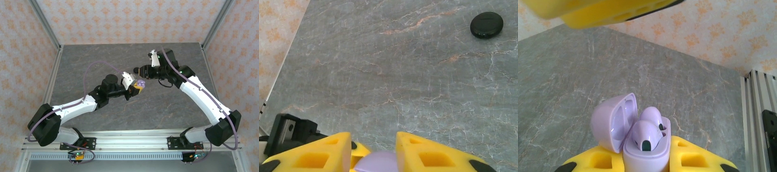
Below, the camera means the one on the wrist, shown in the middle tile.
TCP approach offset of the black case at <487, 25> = 0.246 m
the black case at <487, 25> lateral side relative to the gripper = right
